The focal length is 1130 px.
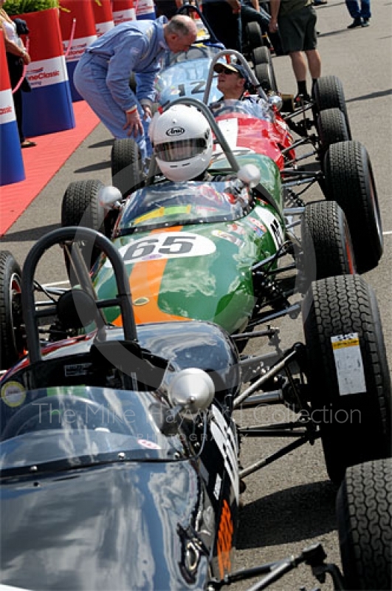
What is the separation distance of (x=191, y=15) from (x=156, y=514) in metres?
13.3

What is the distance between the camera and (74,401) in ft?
12.6

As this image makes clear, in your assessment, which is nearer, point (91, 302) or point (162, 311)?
point (91, 302)

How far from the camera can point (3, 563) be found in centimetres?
322

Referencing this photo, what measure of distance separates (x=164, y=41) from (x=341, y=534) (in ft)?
23.7

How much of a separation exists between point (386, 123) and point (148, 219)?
6499mm

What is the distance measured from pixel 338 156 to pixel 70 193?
1829 mm

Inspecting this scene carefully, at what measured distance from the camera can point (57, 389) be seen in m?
3.88

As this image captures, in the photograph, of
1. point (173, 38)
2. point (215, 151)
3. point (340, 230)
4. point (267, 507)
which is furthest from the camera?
point (173, 38)

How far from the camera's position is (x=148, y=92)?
10664 mm

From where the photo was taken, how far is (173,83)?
11078 millimetres

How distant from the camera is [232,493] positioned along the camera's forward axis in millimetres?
4160

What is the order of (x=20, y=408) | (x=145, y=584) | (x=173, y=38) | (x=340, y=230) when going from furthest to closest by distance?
(x=173, y=38) > (x=340, y=230) > (x=20, y=408) > (x=145, y=584)

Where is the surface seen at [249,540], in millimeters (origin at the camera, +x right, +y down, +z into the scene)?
(217, 984, 4555)

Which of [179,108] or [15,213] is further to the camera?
[15,213]

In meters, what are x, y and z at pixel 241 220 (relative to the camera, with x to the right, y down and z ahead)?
(0.26, -0.44, 6.61)

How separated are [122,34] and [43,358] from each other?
6076 mm

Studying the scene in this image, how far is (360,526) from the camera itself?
3510 mm

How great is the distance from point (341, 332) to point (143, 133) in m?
5.50

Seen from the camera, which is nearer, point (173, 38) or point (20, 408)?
point (20, 408)

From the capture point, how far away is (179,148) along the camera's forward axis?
6887mm

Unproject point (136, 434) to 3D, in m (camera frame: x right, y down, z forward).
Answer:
(-0.20, 0.47, 3.81)

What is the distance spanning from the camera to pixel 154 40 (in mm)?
10148
